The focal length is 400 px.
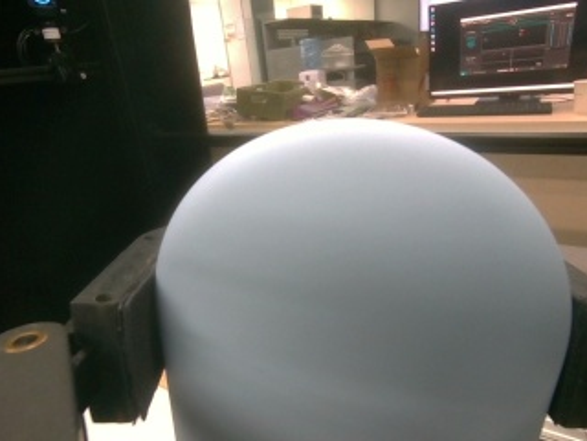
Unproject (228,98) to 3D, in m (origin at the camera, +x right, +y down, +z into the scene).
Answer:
(-0.344, -0.645, 2.106)

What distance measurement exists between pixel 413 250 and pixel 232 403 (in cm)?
4.2

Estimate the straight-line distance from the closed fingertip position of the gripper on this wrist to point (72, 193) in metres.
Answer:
1.323

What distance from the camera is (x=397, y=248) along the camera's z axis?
64mm

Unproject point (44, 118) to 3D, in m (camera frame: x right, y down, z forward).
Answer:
(-0.723, -0.297, 1.152)

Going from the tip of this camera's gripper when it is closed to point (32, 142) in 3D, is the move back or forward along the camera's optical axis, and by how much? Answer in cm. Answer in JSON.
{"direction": "forward", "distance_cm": 101.9}

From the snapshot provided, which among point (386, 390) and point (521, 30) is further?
point (521, 30)

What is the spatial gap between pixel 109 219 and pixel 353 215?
4.626 feet

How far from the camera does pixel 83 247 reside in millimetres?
1274

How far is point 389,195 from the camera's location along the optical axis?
0.217 feet

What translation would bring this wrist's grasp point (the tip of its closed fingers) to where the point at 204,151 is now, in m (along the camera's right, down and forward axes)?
(-0.299, -0.231, 1.189)

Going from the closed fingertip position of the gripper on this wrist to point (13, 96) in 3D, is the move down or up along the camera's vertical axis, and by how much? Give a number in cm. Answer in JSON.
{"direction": "up", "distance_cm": 34.6}

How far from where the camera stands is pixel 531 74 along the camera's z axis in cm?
154.9

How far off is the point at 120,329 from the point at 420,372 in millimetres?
51

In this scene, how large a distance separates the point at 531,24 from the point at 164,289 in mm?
1827

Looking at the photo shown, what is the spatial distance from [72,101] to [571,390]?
1397mm

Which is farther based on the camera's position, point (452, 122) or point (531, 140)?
point (452, 122)

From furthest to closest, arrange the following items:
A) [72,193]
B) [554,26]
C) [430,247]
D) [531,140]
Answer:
1. [554,26]
2. [72,193]
3. [531,140]
4. [430,247]

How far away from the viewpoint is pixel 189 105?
1.293 metres

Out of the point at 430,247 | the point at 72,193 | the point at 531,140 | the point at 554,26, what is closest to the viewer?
the point at 430,247

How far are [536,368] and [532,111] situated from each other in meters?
1.571

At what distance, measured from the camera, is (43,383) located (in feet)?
0.184

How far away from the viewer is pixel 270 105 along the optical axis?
69.57 inches

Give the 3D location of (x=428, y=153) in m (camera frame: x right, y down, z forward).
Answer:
(0.023, -0.012, 0.069)

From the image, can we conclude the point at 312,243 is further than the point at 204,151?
No

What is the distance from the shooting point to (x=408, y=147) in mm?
69

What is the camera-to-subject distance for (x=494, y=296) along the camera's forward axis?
0.064m
